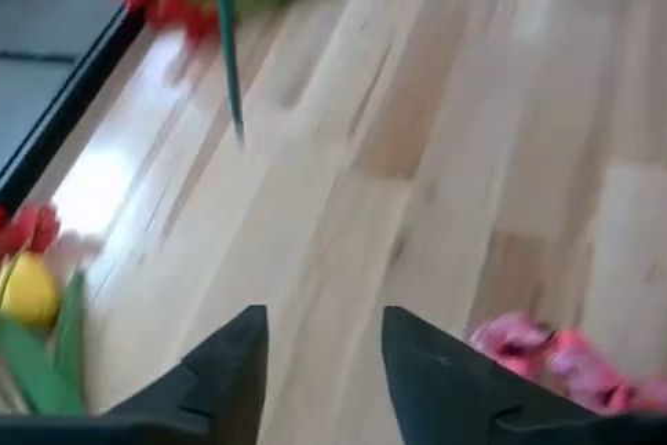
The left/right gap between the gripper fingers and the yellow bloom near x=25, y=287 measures 0.162 m to the left.
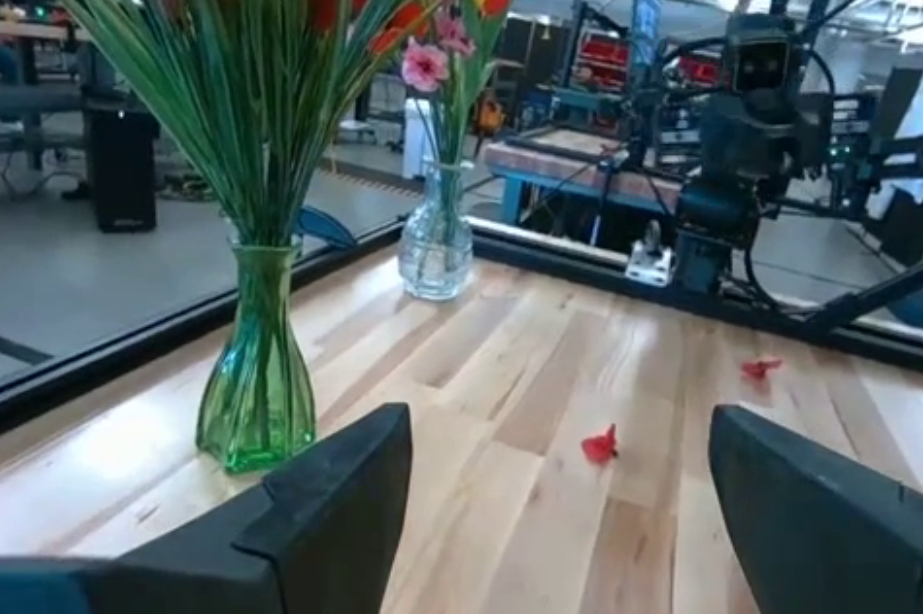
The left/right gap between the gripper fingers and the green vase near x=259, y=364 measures 0.144 m to the left.
